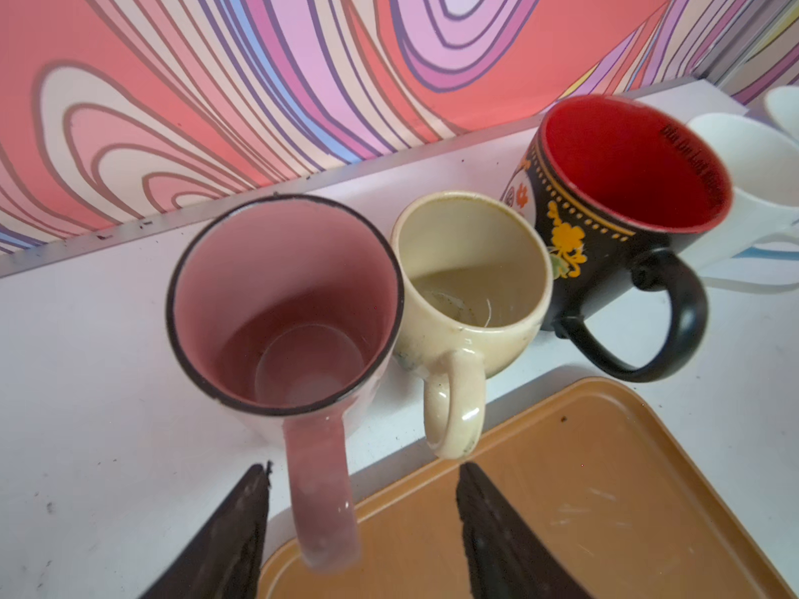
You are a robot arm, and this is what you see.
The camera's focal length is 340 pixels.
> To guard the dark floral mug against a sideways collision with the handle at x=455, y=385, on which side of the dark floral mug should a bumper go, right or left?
Left.
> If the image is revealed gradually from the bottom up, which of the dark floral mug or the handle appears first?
The handle.
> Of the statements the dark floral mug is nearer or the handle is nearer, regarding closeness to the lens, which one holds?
The handle is nearer.
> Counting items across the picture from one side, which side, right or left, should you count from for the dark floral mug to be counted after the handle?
Left.
